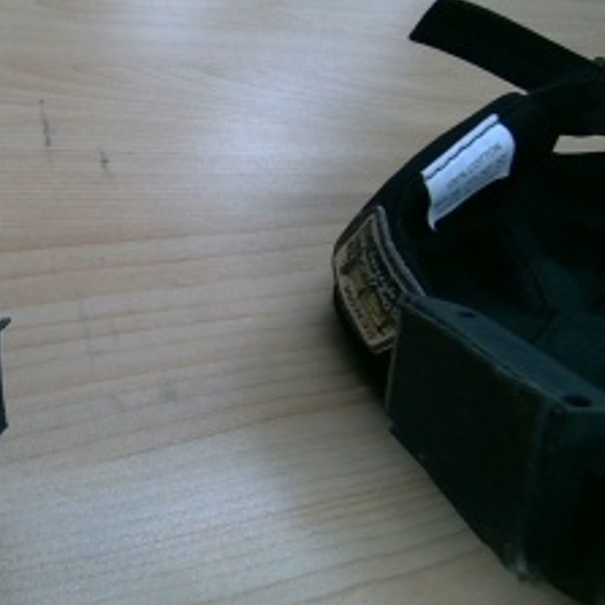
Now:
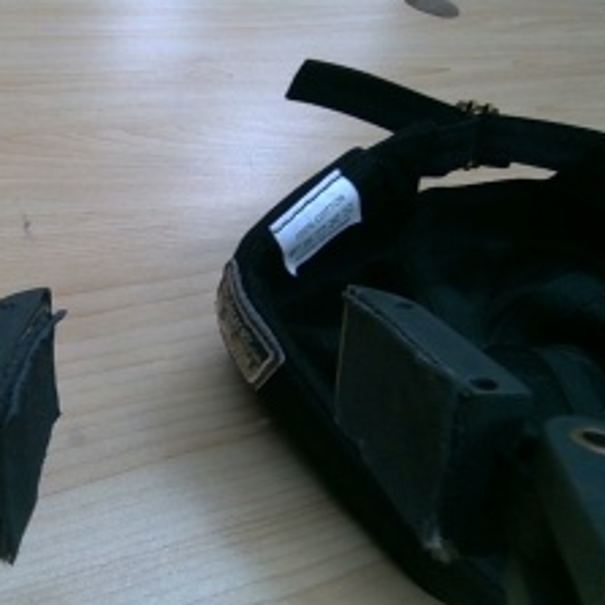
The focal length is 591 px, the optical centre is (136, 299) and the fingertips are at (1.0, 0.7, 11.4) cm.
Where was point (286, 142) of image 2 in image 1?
[370, 97]
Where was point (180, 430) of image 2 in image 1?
[277, 391]
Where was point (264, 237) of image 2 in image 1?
[413, 183]
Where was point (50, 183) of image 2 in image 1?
[126, 118]
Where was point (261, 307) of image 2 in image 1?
[409, 260]
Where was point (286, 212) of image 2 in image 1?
[439, 158]
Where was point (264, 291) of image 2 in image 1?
[410, 244]
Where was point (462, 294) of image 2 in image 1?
[568, 271]
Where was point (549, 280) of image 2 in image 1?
out of view
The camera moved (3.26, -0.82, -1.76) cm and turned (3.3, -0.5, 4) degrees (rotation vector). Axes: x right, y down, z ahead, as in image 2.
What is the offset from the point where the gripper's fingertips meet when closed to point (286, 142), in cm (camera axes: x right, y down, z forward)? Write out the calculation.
Match in image 1: (370, 97)
Lens distortion: small
Without the rotation = (370, 97) rotated by (-3.3, 0.5, -4) degrees = (358, 118)
Disparity in x = 358 - 286 = 72 px
Pixels from centre = 358 - 136 = 222 px
Depth = (focal length * move right - pixels from centre * move ahead) / disparity = (591 * 3.26 - 222 * (-1.76)) / 72 = (1926.66 - (-390.72)) / 72 = 2317.38 / 72 = 32.2 cm
Right of the camera = (x - centre x) * depth / focal length = (286 - 136) * 32.2 / 591 = 8.2 cm
Down from the camera = (y - centre y) * depth / focal length = (142 - 299) * 32.2 / 591 = -8.6 cm
From the fingertips = (right, down, depth) - fingertips = (8.2, -8.6, 32.2) - (1.0, 0.7, 11.4) = (7.2, -9.3, 20.8) cm
Between the fingers? no
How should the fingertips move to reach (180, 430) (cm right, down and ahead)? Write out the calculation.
Match in image 1: (277, 391)
Lens distortion: small
Without the rotation = (277, 391) rotated by (-3.3, 0.5, -4) degrees = (291, 416)
Disparity in x = 291 - 180 = 111 px
Pixels from centre = 291 - 136 = 155 px
Depth = (focal length * move right - pixels from centre * move ahead) / disparity = (591 * 3.26 - 155 * (-1.76)) / 111 = (1926.66 - (-272.8)) / 111 = 2199.46 / 111 = 19.8 cm
Right of the camera = (x - centre x) * depth / focal length = (180 - 136) * 19.8 / 591 = 1.5 cm
Down from the camera = (y - centre y) * depth / focal length = (430 - 299) * 19.8 / 591 = 4.4 cm
From the fingertips = (right, down, depth) - fingertips = (1.5, 4.4, 19.8) - (1.0, 0.7, 11.4) = (0.5, 3.7, 8.4) cm
Between the fingers? no
